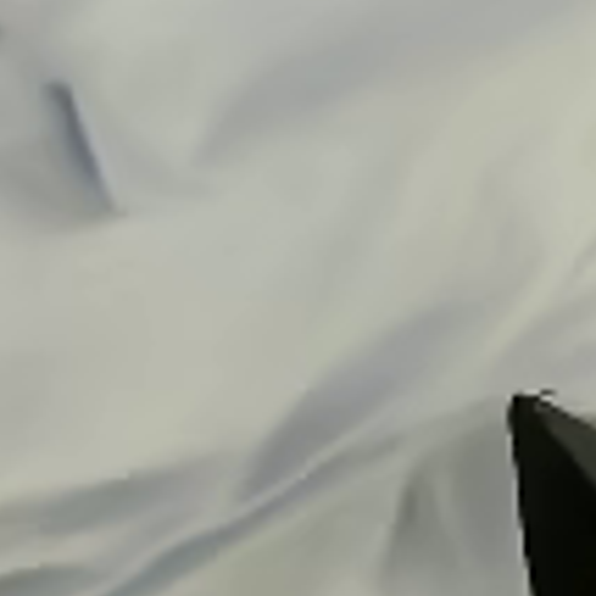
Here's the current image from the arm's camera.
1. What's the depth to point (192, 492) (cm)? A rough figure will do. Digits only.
32
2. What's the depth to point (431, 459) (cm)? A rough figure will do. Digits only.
38
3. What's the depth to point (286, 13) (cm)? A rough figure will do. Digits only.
24
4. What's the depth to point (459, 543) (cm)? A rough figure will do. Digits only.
43
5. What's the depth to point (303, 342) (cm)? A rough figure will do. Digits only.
31
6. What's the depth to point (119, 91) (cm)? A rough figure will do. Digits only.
23
